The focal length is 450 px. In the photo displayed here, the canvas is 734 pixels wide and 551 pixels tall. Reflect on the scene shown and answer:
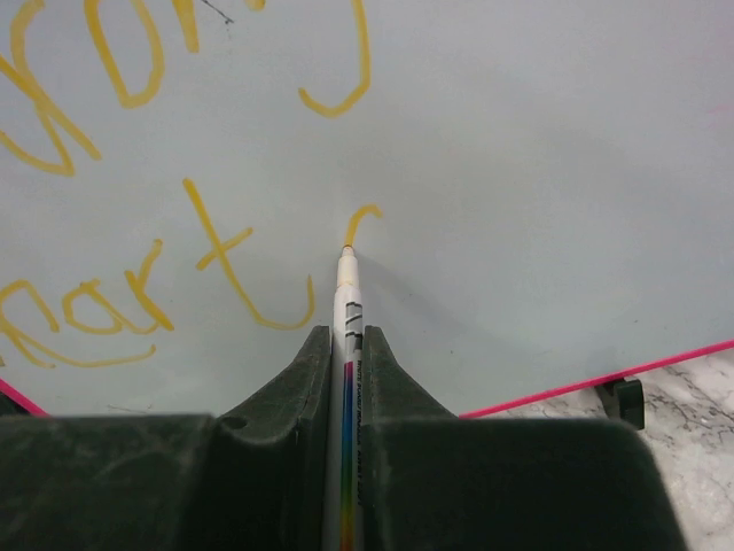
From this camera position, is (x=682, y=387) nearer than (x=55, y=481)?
No

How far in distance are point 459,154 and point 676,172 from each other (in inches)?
3.47

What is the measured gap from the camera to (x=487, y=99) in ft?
0.495

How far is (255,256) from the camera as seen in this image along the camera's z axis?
18.2cm

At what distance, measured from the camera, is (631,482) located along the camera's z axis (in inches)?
1.32

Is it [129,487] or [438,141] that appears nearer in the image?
[129,487]

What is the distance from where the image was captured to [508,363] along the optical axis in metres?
0.233

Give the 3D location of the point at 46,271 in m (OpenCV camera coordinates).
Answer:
(-0.131, -0.003, 0.181)

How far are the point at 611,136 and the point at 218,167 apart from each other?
14.2 cm

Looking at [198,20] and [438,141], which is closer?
[198,20]

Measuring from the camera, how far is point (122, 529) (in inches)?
1.18

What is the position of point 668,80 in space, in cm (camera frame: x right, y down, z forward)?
(10.2, -6.7, 15.2)

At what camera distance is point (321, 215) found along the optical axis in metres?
0.173

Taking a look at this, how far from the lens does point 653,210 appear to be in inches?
7.23

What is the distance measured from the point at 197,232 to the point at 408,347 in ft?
0.361

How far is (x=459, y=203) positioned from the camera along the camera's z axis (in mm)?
175

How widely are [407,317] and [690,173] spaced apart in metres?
0.128

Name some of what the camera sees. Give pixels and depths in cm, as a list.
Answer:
- marker (348, 286): 15.8 cm
